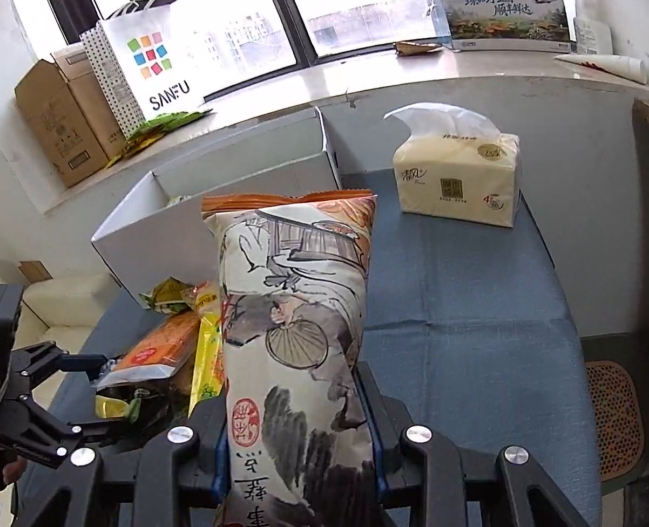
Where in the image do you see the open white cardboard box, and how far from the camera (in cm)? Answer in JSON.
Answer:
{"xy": [172, 241], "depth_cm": 32.8}

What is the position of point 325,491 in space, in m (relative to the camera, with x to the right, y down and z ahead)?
(0.001, 0.054, 0.066)

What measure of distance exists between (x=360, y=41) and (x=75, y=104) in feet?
2.693

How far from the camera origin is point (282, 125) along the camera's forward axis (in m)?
0.453

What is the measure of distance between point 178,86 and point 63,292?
30.04 inches

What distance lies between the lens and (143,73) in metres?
0.728

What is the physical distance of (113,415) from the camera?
0.219 meters

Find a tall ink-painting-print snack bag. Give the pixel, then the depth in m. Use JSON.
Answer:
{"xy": [295, 346], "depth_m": 0.086}

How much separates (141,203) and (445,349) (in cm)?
44.3

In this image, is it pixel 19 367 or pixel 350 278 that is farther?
pixel 19 367

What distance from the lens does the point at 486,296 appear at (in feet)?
0.870

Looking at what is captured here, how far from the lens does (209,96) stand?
100.0 cm

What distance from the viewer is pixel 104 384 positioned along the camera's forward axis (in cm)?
21.3

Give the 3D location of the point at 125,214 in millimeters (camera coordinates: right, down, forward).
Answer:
(-271, -71, 395)

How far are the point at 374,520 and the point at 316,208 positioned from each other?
102 millimetres

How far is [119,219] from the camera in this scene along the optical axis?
38.1cm

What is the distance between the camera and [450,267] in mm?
302

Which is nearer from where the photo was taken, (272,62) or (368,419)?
(368,419)

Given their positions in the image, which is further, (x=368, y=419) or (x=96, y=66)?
(x=96, y=66)
